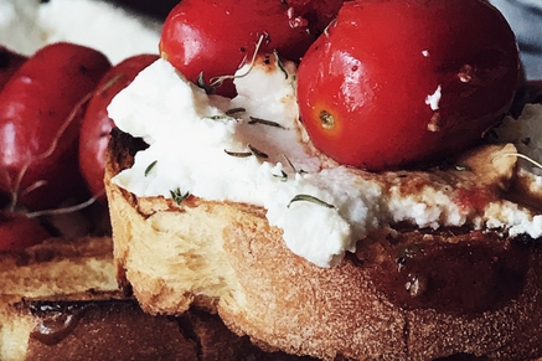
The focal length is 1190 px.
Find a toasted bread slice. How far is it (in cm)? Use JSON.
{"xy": [356, 285], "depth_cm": 14.9}
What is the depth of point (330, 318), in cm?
15.2
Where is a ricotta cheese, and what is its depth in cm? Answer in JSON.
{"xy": [294, 168], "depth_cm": 15.5}
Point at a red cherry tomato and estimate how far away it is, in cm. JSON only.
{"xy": [407, 78], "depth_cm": 14.6}
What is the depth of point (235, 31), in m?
0.166
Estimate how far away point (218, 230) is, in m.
0.157
